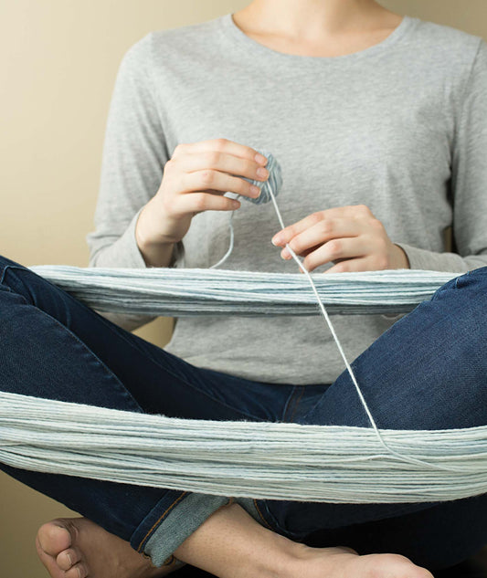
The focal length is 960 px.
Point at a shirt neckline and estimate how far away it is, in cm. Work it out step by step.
Pixel: (311, 59)
Endpoints: (221, 28), (397, 41)
Span in the image = sqrt((397 - 221)**2 + (41 - 28)**2) = 176 px
Actual span ~ 20.4 cm
Distance = focal length * actual span / span in the image = 960 * 20.4 / 176 = 111.3 cm
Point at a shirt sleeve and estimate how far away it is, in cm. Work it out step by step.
Pixel: (130, 170)
Endpoints: (116, 320), (146, 36)
Span in the image = sqrt((146 - 116)**2 + (320 - 36)**2) = 286 px
Actual span ~ 33.2 cm
Distance = focal length * actual span / span in the image = 960 * 33.2 / 286 = 111.4 cm
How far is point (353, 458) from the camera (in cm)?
77.4
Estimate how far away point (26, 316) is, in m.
0.812
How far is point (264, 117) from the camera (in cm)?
107.8
